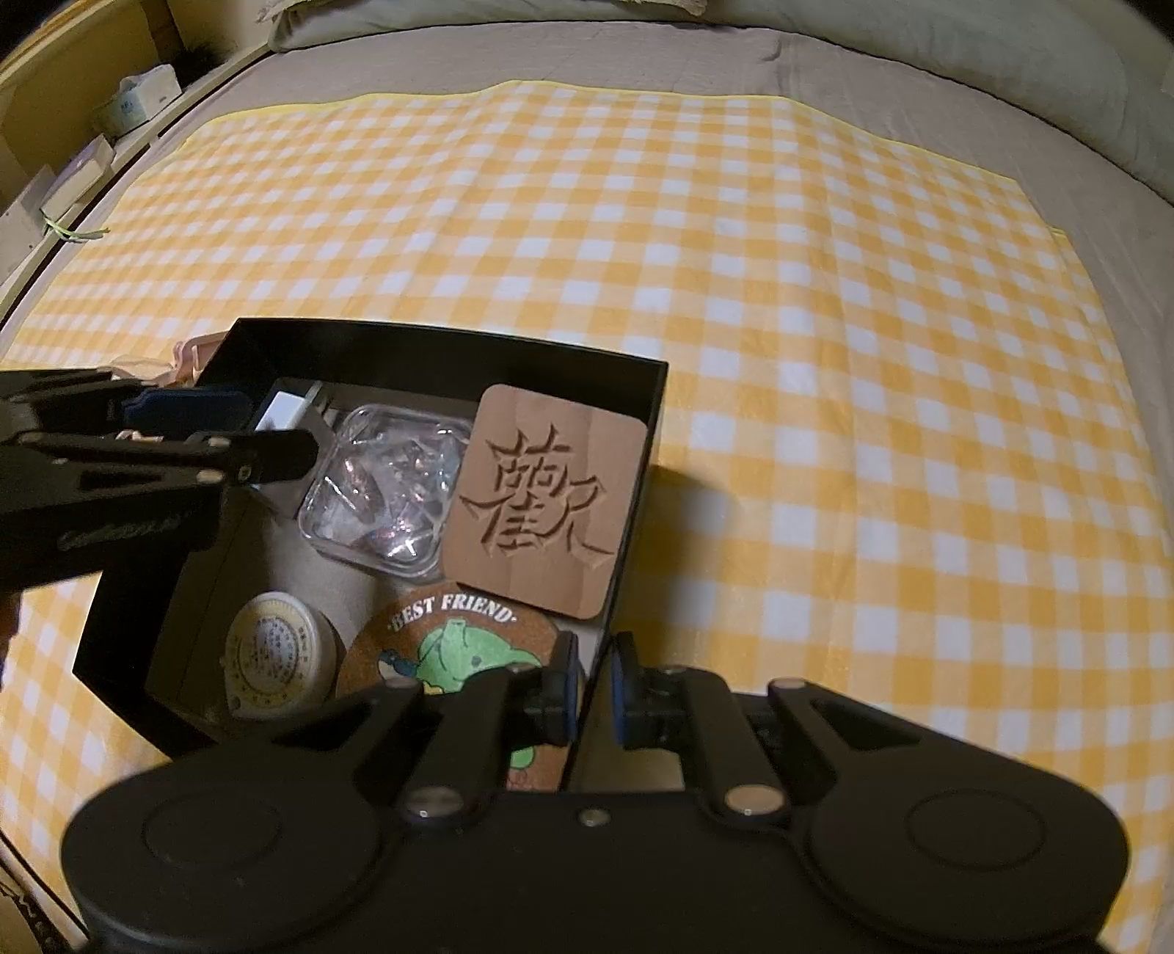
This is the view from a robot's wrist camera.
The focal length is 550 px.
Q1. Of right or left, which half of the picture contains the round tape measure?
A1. Left.

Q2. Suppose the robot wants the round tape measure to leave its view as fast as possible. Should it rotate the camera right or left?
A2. Right.

